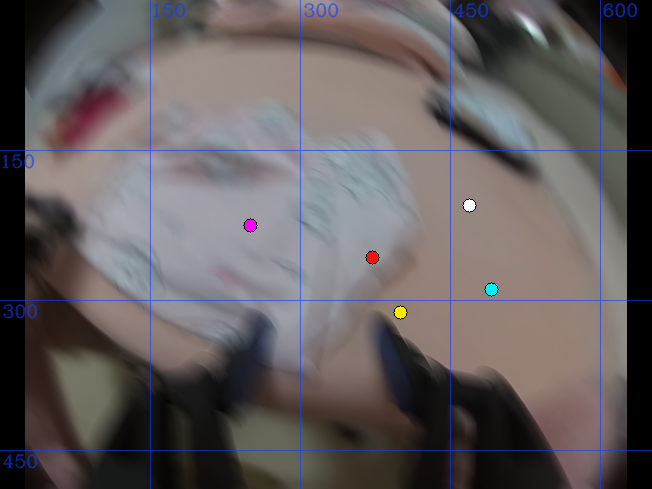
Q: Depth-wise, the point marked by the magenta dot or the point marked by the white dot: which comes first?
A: the point marked by the magenta dot
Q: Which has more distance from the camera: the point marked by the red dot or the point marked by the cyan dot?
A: the point marked by the cyan dot
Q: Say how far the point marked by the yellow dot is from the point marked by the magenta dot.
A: 112 millimeters
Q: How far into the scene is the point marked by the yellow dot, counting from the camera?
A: 149 millimeters
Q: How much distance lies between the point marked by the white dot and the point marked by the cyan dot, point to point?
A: 101 millimeters
